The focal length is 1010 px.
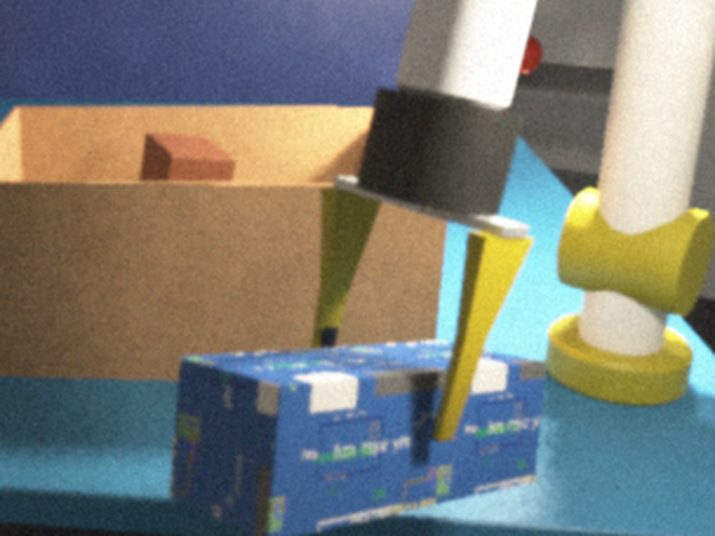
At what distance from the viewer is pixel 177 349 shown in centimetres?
81.3

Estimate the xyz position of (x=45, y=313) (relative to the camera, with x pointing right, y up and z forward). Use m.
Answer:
(-0.250, -0.039, 0.787)

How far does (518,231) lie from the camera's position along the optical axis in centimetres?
50.0

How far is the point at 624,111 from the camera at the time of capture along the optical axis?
31.53 inches

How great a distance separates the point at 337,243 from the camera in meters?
0.552

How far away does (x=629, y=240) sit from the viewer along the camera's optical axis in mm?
824

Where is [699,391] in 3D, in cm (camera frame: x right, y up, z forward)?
(26.2, -9.7, 89.0)

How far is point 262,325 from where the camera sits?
815 millimetres

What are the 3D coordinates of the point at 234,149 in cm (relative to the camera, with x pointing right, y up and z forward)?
(-12.5, 12.0, 101.9)

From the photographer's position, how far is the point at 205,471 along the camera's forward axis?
472mm

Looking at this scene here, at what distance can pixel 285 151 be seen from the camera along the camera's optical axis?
1.028m

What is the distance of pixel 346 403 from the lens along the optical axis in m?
0.479
